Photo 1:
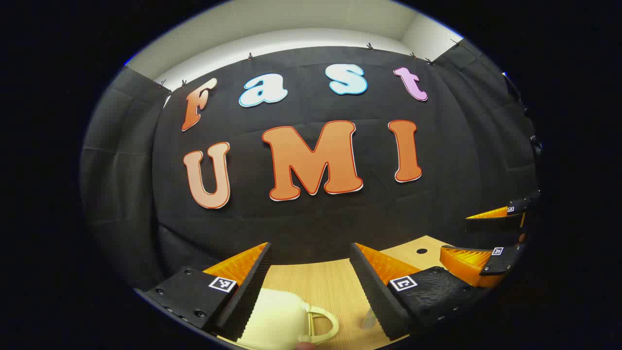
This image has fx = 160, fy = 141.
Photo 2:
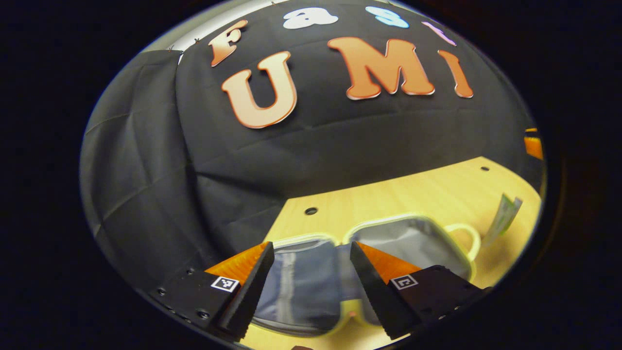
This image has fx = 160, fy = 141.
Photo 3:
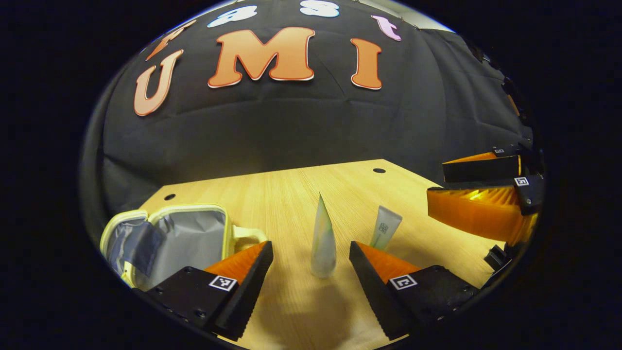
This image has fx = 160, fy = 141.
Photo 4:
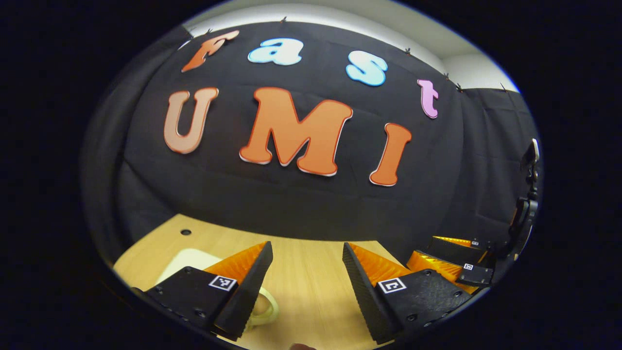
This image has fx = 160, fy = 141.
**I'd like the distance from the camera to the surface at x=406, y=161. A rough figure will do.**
65 cm from the camera.

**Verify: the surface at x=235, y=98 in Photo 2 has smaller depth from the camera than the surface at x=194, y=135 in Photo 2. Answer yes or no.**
Yes.

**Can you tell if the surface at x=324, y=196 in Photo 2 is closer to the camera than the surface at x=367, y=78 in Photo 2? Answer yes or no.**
No.

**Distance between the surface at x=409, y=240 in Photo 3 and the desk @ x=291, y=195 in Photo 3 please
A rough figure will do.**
That's roughly 36 cm.

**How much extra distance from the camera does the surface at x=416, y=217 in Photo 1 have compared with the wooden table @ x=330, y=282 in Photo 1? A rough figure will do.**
The surface at x=416, y=217 in Photo 1 is 16 cm farther back.

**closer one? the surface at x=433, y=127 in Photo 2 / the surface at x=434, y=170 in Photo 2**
Closer: the surface at x=433, y=127 in Photo 2

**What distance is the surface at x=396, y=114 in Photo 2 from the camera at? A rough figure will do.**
I'd say 50 cm.

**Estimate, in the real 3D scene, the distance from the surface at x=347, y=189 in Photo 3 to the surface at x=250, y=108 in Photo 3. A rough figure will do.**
Just about 48 cm.

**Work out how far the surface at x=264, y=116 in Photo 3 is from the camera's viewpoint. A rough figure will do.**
Depth: 52 cm.

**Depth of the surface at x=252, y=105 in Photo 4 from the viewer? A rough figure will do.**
I'd estimate 51 cm.

